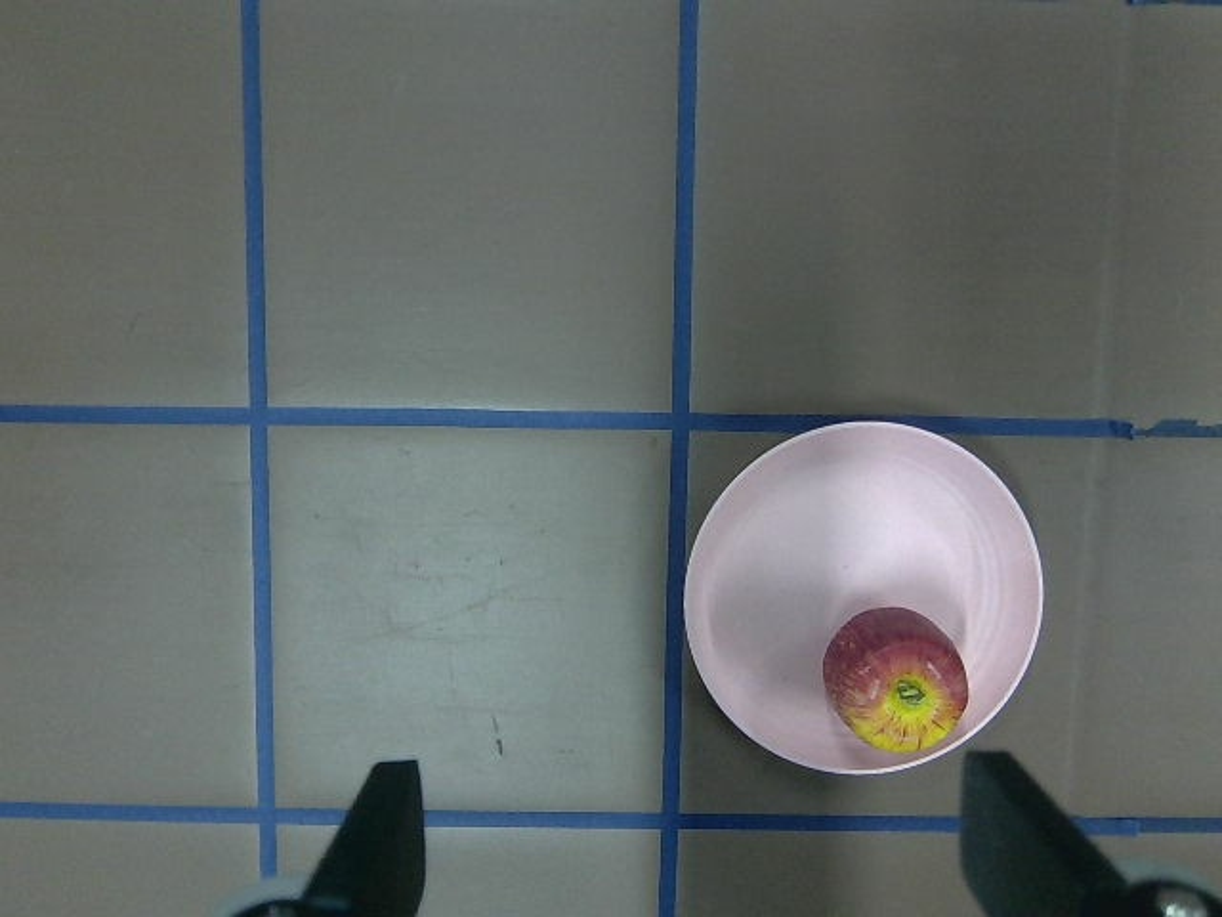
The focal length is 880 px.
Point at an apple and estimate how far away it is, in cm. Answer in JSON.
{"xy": [892, 669], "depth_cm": 44.9}
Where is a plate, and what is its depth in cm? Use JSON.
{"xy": [867, 514], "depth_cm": 50.9}
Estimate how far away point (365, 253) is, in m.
0.497
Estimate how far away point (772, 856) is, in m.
0.535
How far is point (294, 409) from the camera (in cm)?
50.6
